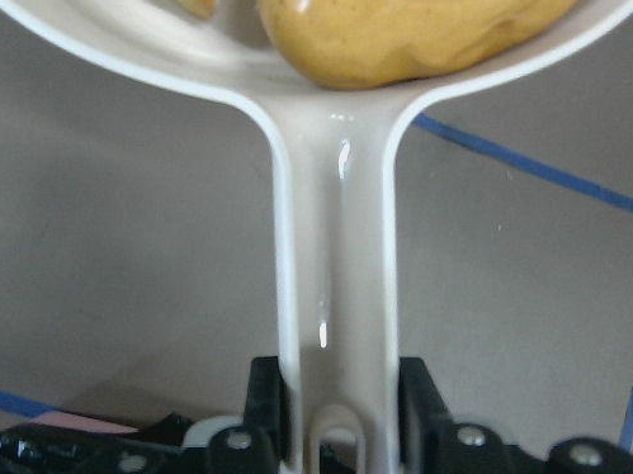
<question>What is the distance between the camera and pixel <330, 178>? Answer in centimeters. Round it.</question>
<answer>15cm</answer>
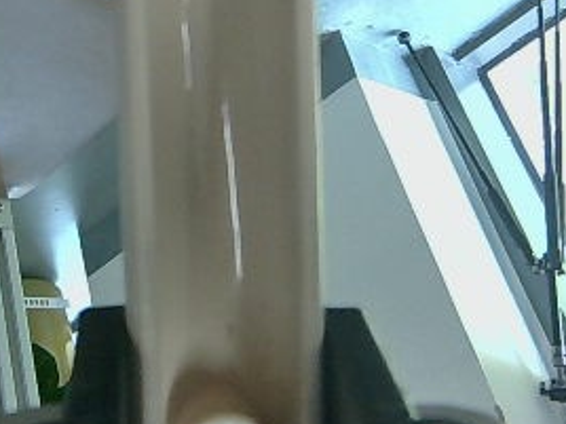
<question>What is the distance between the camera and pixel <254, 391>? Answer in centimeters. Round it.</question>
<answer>15cm</answer>
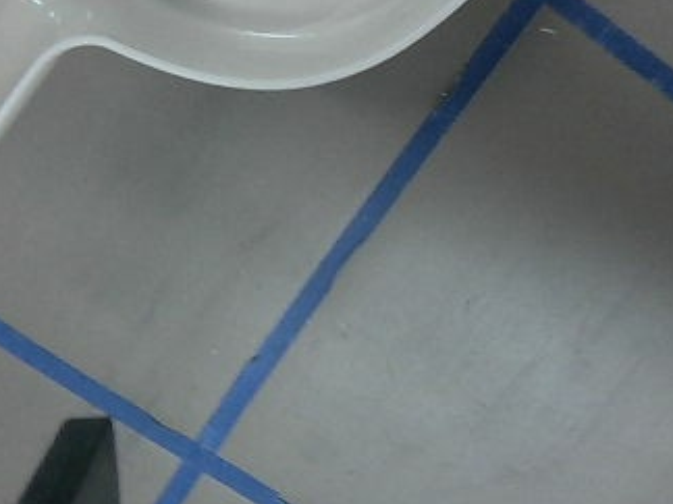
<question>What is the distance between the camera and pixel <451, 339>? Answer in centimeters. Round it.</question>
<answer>41cm</answer>
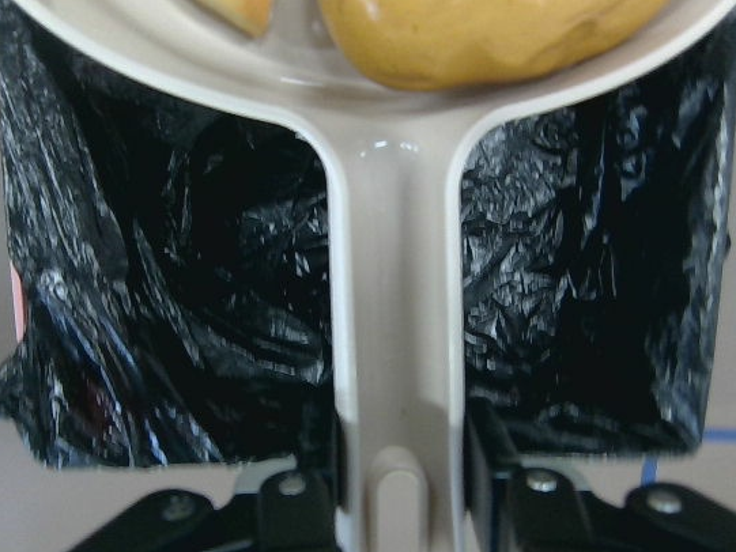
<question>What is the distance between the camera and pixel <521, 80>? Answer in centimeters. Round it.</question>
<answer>16cm</answer>
